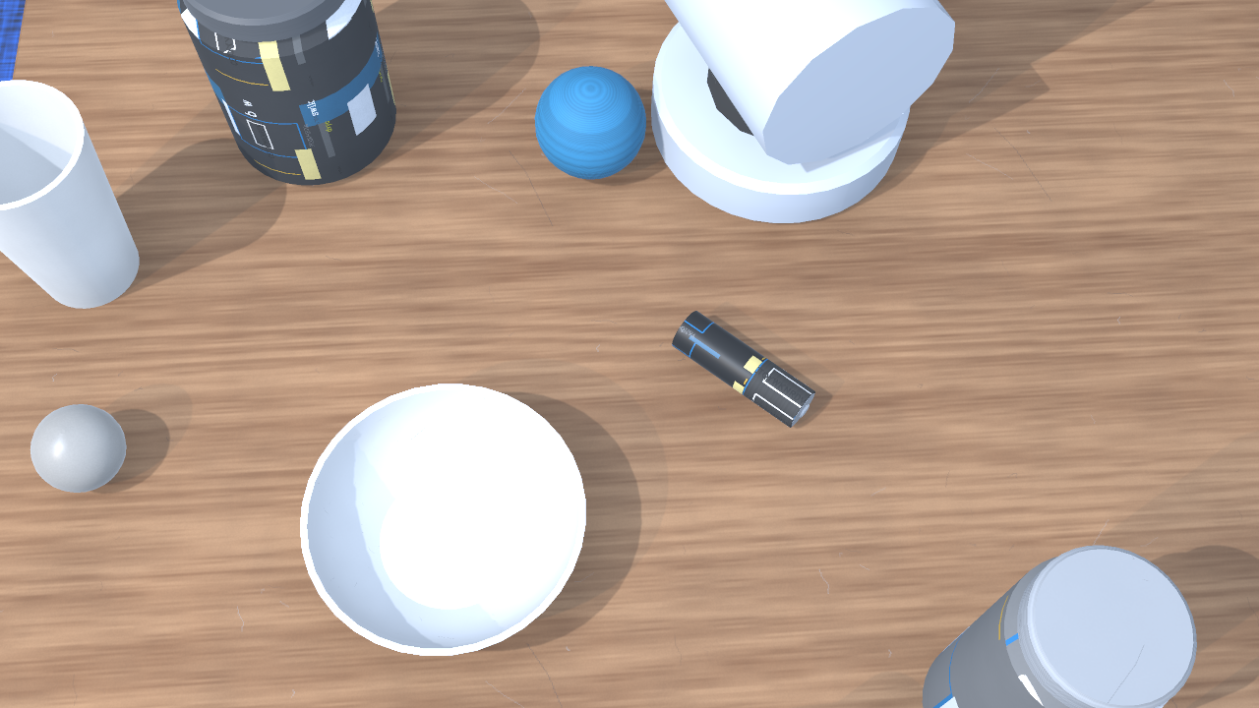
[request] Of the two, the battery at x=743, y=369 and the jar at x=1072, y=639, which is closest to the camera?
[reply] The jar
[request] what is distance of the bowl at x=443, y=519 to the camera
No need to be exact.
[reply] Around 23 inches
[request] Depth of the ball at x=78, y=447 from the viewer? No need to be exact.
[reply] Around 22 inches
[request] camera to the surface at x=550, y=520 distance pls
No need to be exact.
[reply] Around 23 inches
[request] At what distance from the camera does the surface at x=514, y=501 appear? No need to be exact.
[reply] Around 23 inches
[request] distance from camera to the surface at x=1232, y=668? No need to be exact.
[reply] Around 23 inches
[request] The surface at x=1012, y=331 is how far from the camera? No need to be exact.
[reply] Around 25 inches
